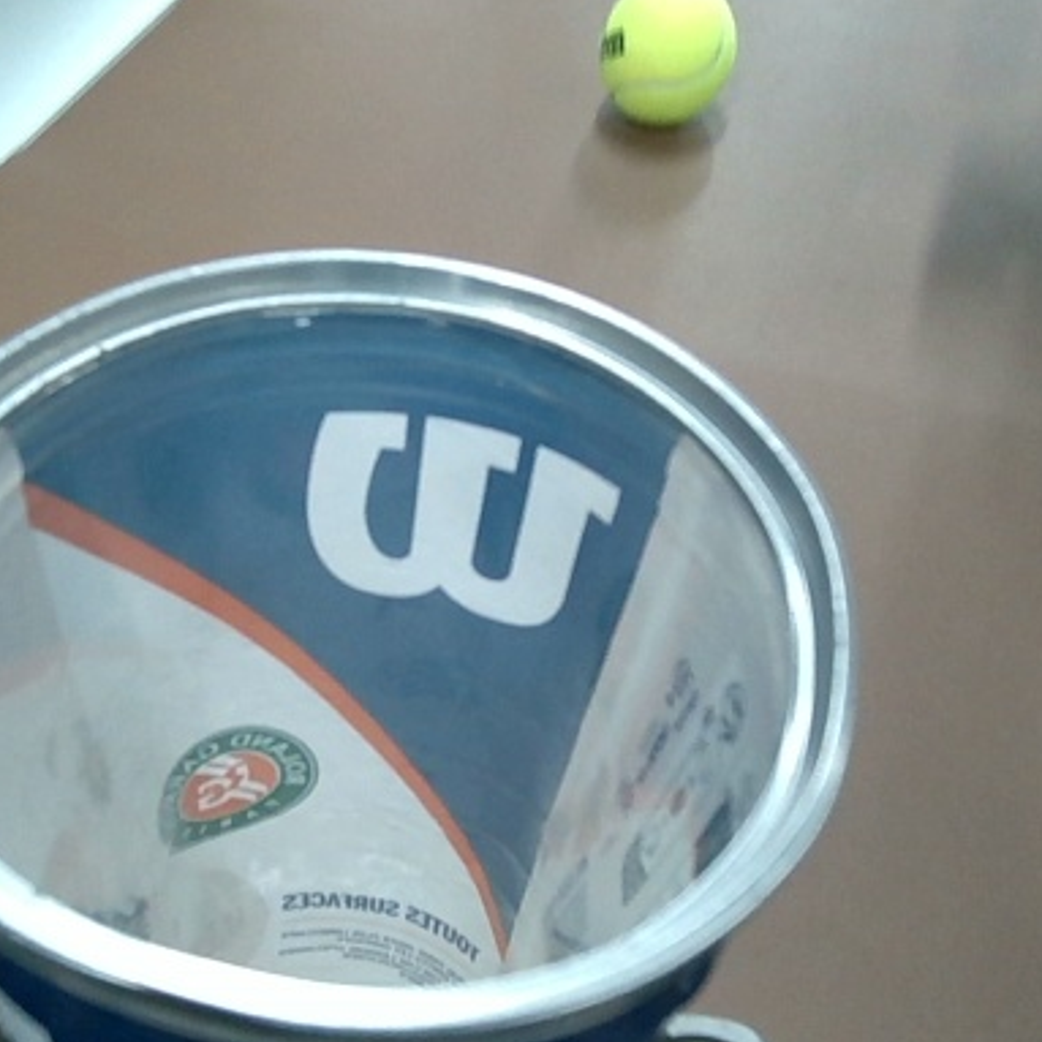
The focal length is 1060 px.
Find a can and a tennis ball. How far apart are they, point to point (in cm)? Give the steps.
Can: pixel (335, 640), depth ≈ 16.0 cm
Tennis ball: pixel (667, 50), depth ≈ 49.3 cm
Offset across the image ≈ 29.3 cm
Depth offset = 49.3 - 16.0 = 33.3 cm
Straight-line distance = √(offset across the image² + depth offset²) = √(29.3² + 33.3²) = 44.4 cm
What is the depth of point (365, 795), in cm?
17.7
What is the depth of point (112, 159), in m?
0.548
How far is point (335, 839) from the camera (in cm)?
18.1
